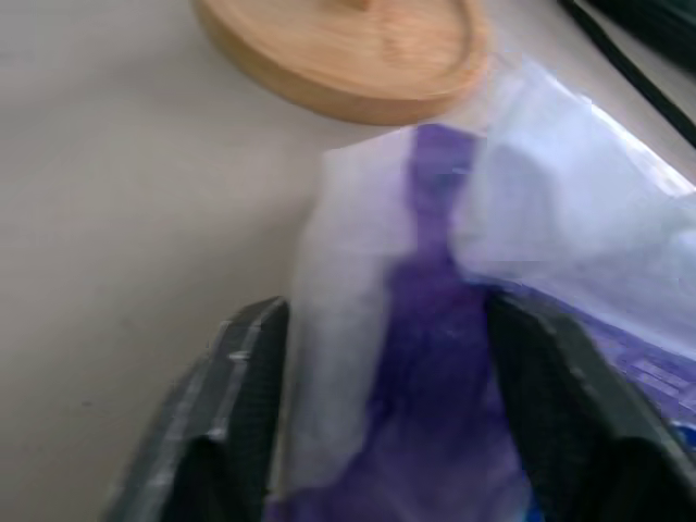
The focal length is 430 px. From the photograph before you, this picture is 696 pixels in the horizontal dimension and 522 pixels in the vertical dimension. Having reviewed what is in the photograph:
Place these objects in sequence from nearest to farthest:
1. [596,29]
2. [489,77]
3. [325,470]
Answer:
[325,470]
[489,77]
[596,29]

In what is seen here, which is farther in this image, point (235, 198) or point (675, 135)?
point (675, 135)

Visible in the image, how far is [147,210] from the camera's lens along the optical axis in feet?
0.404

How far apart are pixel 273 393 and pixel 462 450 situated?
4.2 centimetres

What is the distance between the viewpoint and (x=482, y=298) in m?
0.097

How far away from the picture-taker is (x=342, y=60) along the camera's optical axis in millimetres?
161

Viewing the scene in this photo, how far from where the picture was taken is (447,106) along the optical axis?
0.175 metres

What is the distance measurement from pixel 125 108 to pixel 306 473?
0.401 ft

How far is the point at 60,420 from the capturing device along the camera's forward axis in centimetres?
9.3

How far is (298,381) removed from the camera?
0.304 ft

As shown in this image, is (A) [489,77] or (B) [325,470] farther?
(A) [489,77]

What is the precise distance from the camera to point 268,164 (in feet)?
0.466

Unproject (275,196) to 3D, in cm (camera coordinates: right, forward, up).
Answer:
(-2.1, 13.5, 2.0)

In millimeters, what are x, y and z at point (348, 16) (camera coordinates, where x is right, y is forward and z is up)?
(2, 176, 101)

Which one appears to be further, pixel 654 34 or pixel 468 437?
pixel 654 34

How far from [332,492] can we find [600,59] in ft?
0.899

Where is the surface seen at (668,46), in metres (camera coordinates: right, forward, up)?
(0.197, 0.257, 0.131)

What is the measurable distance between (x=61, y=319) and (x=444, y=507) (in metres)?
0.098

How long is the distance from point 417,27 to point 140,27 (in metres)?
0.112

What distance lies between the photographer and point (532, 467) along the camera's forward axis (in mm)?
74

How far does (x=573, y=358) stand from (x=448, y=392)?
1.28 inches

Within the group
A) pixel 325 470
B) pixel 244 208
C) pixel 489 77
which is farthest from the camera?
pixel 489 77

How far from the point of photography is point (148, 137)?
134 mm
